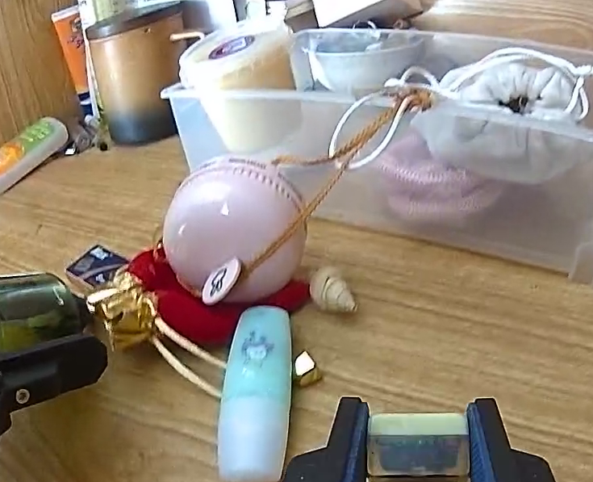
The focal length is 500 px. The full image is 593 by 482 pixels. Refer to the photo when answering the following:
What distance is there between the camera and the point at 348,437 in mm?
98

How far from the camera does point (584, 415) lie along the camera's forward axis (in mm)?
146

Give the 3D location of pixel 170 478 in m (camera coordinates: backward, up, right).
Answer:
(-0.157, -0.080, -0.048)

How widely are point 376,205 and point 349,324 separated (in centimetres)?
7.0

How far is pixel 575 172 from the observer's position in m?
0.175

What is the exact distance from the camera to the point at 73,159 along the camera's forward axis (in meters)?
0.442

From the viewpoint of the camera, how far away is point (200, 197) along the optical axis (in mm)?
199

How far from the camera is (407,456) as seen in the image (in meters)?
0.108

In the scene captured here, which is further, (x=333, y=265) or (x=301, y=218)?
(x=333, y=265)

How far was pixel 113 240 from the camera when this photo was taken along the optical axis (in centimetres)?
30.1

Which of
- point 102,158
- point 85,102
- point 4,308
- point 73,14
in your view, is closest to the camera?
point 4,308

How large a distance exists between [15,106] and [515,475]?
1.829 feet

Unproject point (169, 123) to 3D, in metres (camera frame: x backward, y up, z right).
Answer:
(-0.426, 0.104, -0.115)

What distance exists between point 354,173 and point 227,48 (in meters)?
0.111

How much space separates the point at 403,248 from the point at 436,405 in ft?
0.321

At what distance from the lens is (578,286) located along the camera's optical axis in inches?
7.90

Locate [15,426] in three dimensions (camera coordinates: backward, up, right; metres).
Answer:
(-0.187, -0.076, -0.130)

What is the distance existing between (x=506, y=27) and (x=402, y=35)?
13.0cm

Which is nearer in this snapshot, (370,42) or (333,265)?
(333,265)

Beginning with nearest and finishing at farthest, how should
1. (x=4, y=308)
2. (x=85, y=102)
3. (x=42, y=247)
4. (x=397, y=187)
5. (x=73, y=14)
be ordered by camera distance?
1. (x=4, y=308)
2. (x=397, y=187)
3. (x=42, y=247)
4. (x=73, y=14)
5. (x=85, y=102)

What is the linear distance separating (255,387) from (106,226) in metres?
0.199

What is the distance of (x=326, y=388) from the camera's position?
18.0cm

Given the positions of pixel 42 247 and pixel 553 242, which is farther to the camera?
pixel 42 247
